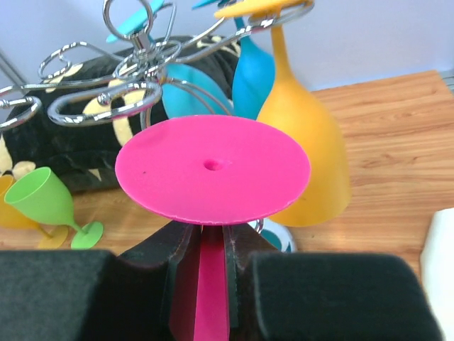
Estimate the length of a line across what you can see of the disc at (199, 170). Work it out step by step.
Physical size ~ 7.1 cm
Opposite edges: (115, 170), (309, 170)
Apparent size = 309 - 115 = 194 px
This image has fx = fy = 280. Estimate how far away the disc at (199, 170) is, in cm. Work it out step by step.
Distance from the camera = focal length * physical size / apparent size = 280 * 7.1 / 194 = 10.2 cm
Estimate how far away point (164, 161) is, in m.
0.11
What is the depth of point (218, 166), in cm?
11.1
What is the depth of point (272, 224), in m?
0.43
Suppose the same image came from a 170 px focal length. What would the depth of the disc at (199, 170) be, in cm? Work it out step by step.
Distance from the camera = focal length * physical size / apparent size = 170 * 7.1 / 194 = 6.2 cm
